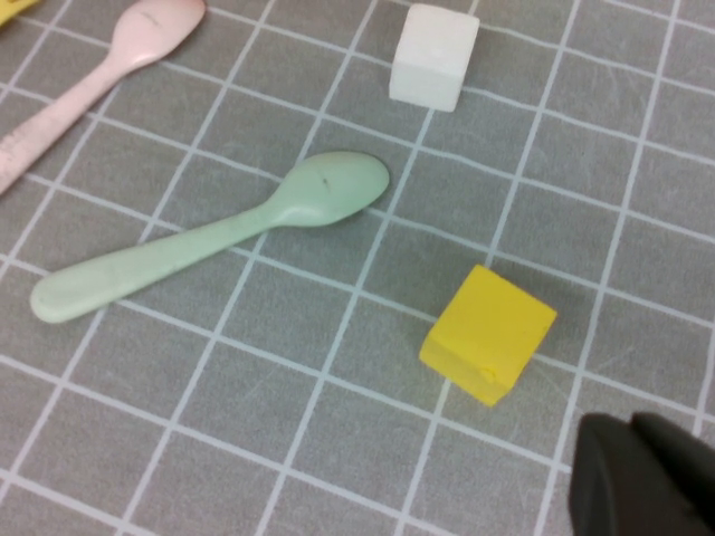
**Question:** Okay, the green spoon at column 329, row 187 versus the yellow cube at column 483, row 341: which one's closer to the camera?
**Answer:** the yellow cube

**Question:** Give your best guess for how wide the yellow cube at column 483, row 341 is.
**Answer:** 3.4 cm

